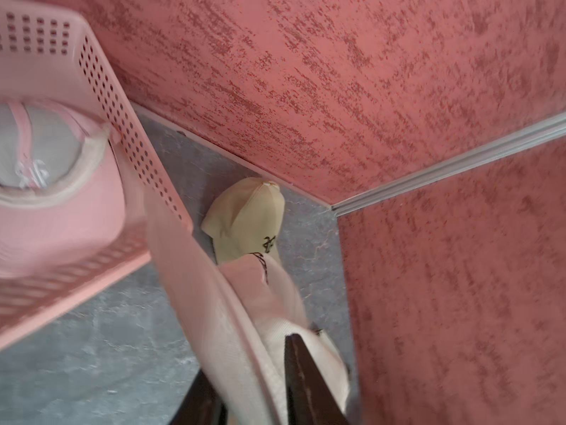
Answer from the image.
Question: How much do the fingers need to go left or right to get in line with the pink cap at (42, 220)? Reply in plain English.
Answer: My estimate is 0.272 m left.

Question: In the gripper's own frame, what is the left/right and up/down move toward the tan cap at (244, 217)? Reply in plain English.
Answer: Move the gripper 0.025 m left and 0.122 m down.

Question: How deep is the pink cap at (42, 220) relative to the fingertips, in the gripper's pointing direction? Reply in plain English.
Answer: The pink cap at (42, 220): 0.200 m.

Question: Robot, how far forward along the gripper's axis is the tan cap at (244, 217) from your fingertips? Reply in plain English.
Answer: 0.328 m.

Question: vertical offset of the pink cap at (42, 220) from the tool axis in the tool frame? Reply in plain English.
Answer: You'd move 0.058 m down.

